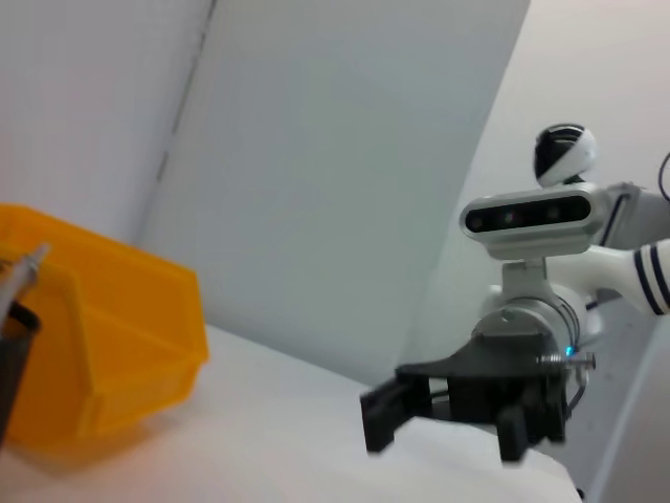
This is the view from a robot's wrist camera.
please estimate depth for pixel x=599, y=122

2.32 metres.

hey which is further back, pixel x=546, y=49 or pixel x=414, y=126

Pixel x=546, y=49.

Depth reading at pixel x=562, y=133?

2.06 metres.

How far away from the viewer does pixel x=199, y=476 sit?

0.45 metres.

